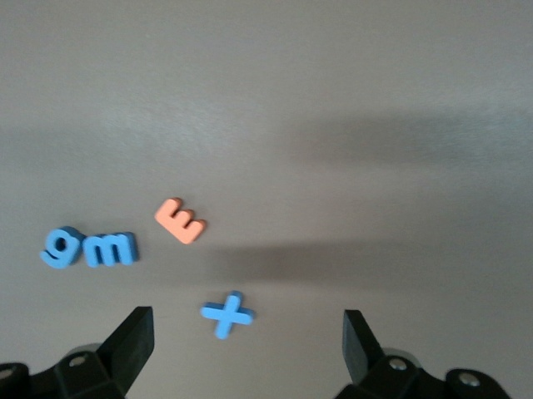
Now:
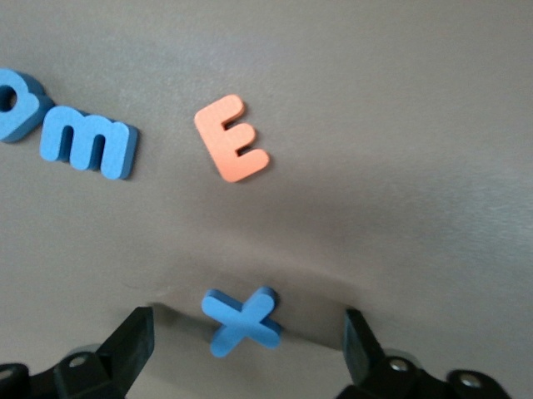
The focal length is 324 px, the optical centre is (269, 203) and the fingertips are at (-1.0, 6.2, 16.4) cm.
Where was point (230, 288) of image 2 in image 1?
[215, 298]
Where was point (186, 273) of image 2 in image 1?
[188, 298]
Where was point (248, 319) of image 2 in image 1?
[229, 312]
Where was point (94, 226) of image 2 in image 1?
[130, 291]
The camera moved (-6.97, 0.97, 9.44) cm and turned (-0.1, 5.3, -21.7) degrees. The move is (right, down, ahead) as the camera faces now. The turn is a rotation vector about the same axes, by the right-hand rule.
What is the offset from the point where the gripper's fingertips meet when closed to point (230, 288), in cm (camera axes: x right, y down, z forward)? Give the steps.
In image 1: (215, 298)
Lens distortion: small
With the camera's turn undone = (215, 298) rotated by (0.1, -5.3, 21.7) degrees = (152, 267)
Shift in x = 152 − 230 = -78 px
Pixels from centre = 152 − 269 = -117 px
Depth = (focal length × move right − pixels from centre × move ahead) ÷ shift = (324 × (-6.97) − (-117) × 9.44) ÷ (-78) = (-2258.28 − (-1104.48)) ÷ (-78) = -1153.8 ÷ (-78) = 14.8 cm
Right of the camera = (x − centre x) × depth ÷ focal length = (230 − 269) × 14.8 ÷ 324 = -1.8 cm
Down from the camera = (y − centre y) × depth ÷ focal length = (288 − 203) × 14.8 ÷ 324 = 3.9 cm
From the fingertips = (right, down, depth) − fingertips = (-1.8, 3.9, 14.8) − (-1.0, 6.2, 16.4) = (-0.8, -2.3, -1.6) cm
Between the fingers? no
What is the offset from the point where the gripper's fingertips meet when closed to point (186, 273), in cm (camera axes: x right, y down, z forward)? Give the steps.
In image 1: (188, 298)
Lens distortion: small
With the camera's turn undone = (188, 298) rotated by (0.1, -5.3, 21.7) degrees = (125, 257)
Shift in x = 125 − 186 = -61 px
Pixels from centre = 125 − 269 = -144 px
Depth = (focal length × move right − pixels from centre × move ahead) ÷ shift = (324 × (-6.97) − (-144) × 9.44) ÷ (-61) = (-2258.28 − (-1359.36)) ÷ (-61) = -898.92 ÷ (-61) = 14.7 cm
Right of the camera = (x − centre x) × depth ÷ focal length = (186 − 269) × 14.7 ÷ 324 = -3.8 cm
Down from the camera = (y − centre y) × depth ÷ focal length = (273 − 203) × 14.7 ÷ 324 = 3.2 cm
From the fingertips = (right, down, depth) − fingertips = (-3.8, 3.2, 14.7) − (-1.0, 6.2, 16.4) = (-2.8, -3.0, -1.7) cm
Between the fingers? no
